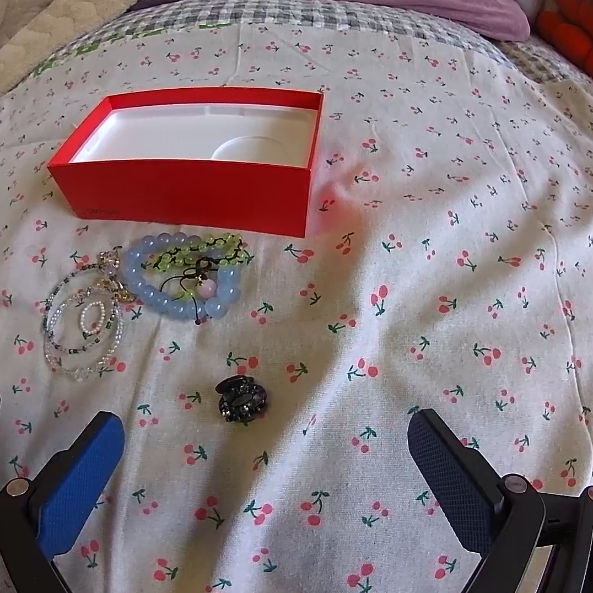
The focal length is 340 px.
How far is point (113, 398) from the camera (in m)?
0.170
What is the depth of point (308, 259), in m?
0.201
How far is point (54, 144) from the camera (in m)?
0.274
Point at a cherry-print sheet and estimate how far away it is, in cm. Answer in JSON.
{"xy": [459, 270], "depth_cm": 19.4}
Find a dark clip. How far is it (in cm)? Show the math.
Position in the image: (242, 401)
Endpoints: (238, 374), (246, 423)
Size in pixels = sqrt((246 - 238)**2 + (423 - 374)**2) = 50 px
Physical size ~ 2.4 cm
Distance = focal length * physical size / size in pixels = 340 * 2.4 / 50 = 16.3 cm
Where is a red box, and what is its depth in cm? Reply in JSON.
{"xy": [189, 193], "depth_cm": 19.0}
